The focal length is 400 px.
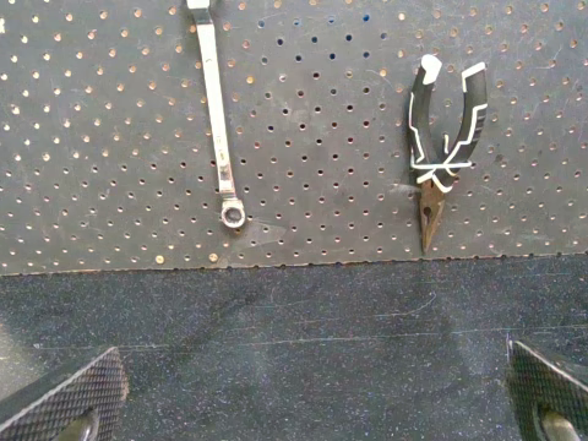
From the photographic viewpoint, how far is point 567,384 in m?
0.072

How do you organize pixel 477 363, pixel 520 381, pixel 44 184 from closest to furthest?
pixel 520 381
pixel 477 363
pixel 44 184

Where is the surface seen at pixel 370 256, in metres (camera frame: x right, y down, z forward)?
(0.072, 0.034, 0.371)

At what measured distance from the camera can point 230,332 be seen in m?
0.311

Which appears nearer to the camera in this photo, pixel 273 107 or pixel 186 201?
pixel 273 107

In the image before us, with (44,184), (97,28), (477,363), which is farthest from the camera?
(44,184)

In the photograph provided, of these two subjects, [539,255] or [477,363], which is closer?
[477,363]

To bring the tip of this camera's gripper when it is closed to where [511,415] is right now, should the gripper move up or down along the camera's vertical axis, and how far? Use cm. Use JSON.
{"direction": "down", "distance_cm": 8.2}

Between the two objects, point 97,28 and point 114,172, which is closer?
point 97,28

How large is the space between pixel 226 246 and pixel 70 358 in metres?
0.150

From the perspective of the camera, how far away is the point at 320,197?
34.8cm

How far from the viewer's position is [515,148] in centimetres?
32.2

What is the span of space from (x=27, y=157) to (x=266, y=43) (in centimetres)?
22.8

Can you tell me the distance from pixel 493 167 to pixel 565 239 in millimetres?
106

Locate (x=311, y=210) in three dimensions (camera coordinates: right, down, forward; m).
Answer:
(0.016, -0.009, 0.353)

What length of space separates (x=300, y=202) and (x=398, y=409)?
0.181 metres

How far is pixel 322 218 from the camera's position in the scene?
356 millimetres

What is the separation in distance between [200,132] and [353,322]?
197mm

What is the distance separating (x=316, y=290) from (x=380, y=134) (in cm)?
14.3

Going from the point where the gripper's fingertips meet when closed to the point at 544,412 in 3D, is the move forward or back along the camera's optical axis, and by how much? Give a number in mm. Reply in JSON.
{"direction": "back", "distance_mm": 20}

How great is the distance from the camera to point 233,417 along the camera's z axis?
24.9cm

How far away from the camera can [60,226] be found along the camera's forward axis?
37.4 cm

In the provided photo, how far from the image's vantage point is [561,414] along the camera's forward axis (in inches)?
2.79

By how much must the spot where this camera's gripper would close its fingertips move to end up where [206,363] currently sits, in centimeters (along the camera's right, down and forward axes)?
(-6.6, 6.7, 19.1)

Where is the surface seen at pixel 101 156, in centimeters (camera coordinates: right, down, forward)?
(-16.4, -5.5, 34.2)

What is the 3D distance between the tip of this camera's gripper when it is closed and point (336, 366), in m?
0.193

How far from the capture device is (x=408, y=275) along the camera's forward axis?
354 mm
